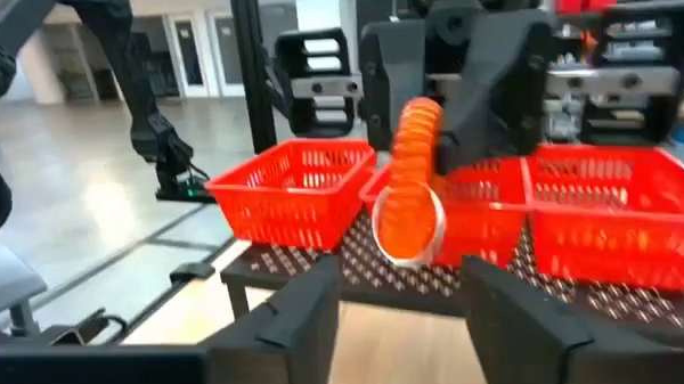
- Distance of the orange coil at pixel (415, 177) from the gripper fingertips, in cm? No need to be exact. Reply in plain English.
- The distance from the fingertips to the orange coil at pixel (415, 177) is 3 centimetres.
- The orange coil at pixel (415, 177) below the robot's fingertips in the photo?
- No.
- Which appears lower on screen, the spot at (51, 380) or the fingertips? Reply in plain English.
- In the picture, the spot at (51, 380) appears lower than the fingertips.
